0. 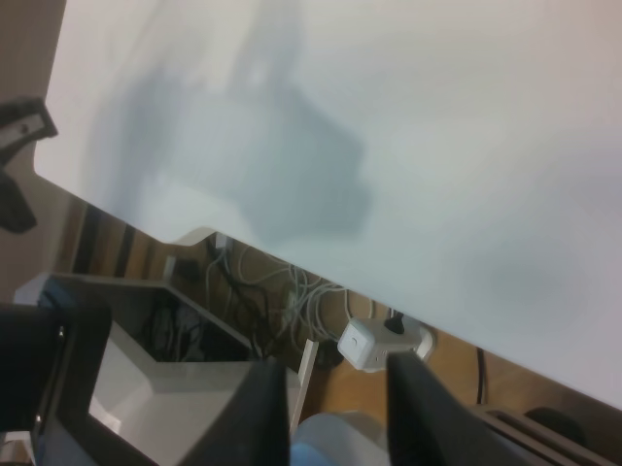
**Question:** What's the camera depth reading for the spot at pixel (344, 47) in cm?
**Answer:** Close to 30.9 cm.

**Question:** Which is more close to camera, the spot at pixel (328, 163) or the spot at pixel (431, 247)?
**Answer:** It's the spot at pixel (431, 247).

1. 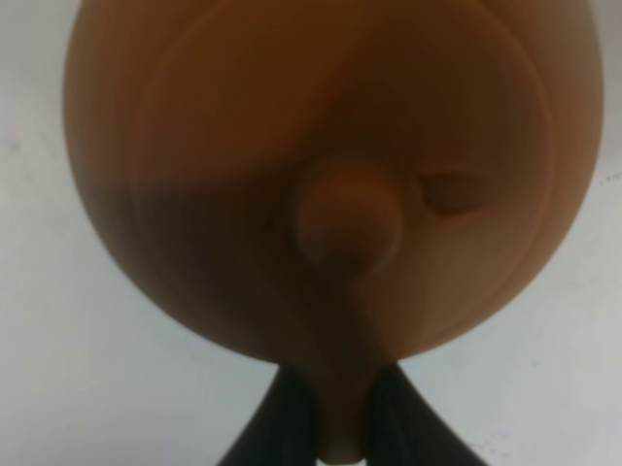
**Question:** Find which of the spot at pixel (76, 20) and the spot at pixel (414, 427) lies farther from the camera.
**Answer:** That's the spot at pixel (76, 20).

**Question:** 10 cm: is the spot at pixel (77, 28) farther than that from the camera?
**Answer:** yes

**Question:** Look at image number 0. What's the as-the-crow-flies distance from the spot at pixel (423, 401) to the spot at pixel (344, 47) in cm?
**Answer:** It's about 24.9 cm.

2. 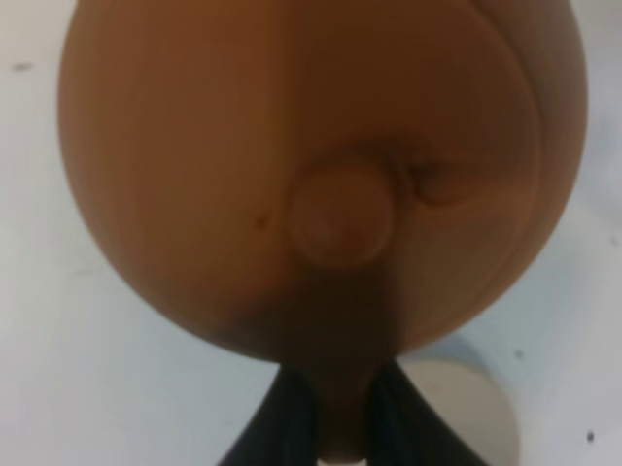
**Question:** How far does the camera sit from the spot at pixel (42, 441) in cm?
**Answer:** Looks like 24.0 cm.

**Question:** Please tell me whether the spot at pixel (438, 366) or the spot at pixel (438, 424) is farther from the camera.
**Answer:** It would be the spot at pixel (438, 366).

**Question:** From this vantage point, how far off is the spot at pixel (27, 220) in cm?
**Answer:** Depth: 22.6 cm.

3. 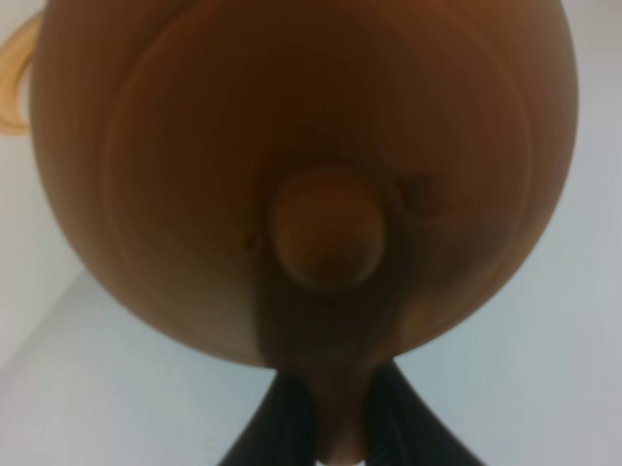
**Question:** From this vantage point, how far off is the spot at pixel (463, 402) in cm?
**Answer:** About 33.1 cm.

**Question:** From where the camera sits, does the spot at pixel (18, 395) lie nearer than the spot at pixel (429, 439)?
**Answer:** no

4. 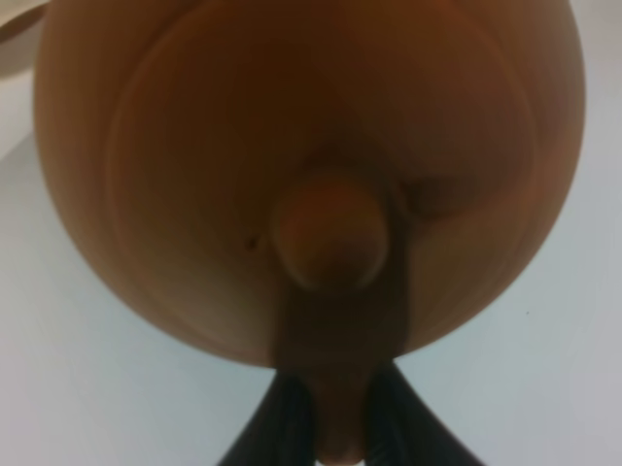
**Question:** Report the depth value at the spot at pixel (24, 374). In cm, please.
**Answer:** The depth is 31.4 cm.

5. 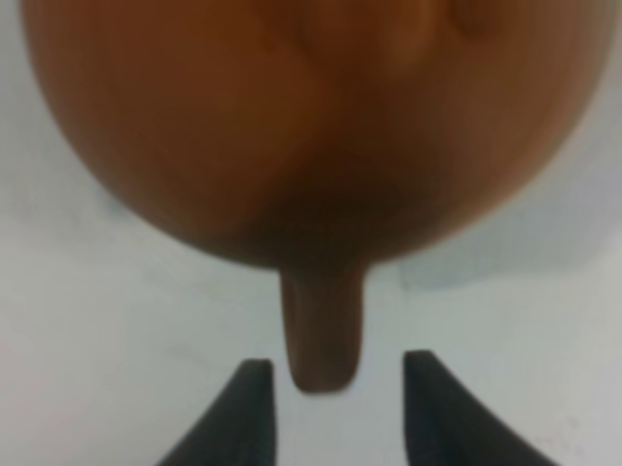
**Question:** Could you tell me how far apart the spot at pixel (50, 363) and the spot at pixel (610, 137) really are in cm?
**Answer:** I'd say 15.7 cm.

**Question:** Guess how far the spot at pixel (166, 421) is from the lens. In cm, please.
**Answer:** The camera is 16.8 cm from the spot at pixel (166, 421).

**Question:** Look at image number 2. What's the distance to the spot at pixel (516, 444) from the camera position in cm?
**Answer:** About 29.4 cm.

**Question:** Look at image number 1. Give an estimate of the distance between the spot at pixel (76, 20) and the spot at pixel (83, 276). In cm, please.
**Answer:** Approximately 7.4 cm.

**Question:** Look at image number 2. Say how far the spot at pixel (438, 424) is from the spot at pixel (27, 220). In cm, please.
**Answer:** Straight line: 19.1 cm.

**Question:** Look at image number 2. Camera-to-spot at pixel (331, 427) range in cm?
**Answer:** Somewhere near 10.5 cm.

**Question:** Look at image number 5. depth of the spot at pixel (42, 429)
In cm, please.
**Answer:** Around 16.9 cm.

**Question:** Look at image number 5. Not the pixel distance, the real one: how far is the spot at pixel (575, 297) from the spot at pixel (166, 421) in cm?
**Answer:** They're about 11.8 cm apart.

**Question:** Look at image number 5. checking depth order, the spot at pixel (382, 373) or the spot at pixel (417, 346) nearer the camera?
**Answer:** Pretty sure it's the spot at pixel (382, 373).

